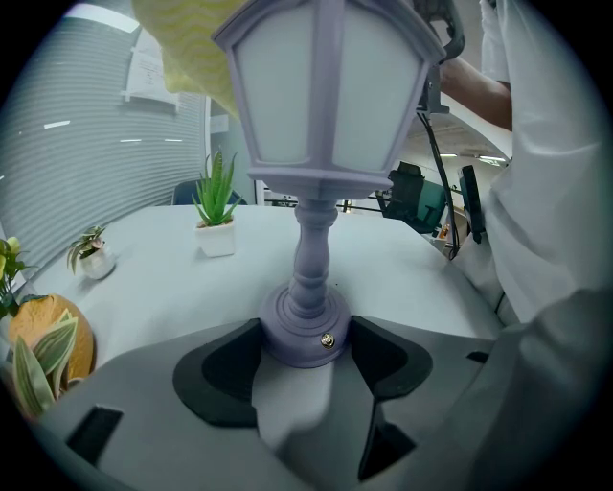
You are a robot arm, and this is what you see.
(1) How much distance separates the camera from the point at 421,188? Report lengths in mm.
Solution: 1518
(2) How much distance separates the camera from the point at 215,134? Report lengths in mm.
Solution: 1292
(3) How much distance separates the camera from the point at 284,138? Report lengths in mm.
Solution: 32
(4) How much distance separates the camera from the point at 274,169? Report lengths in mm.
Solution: 38
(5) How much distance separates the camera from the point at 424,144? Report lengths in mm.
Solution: 2071
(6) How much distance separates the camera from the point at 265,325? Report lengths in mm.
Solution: 101
